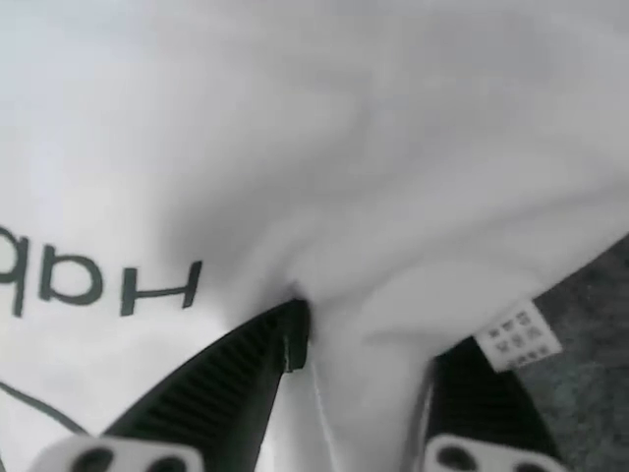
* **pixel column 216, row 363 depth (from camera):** 12.1 cm
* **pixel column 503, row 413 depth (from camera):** 10.6 cm
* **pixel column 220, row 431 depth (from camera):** 10.4 cm
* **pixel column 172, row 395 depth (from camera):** 10.9 cm
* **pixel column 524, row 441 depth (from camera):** 9.9 cm
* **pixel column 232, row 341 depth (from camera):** 12.9 cm
